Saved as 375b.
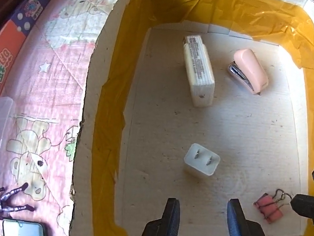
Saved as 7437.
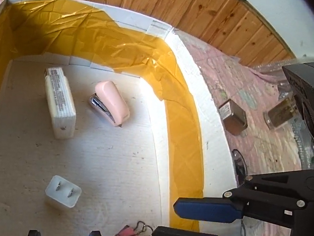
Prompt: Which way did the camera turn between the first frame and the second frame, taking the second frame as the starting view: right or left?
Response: Left

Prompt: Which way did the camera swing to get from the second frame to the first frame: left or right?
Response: Left

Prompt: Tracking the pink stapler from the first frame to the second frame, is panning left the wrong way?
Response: No

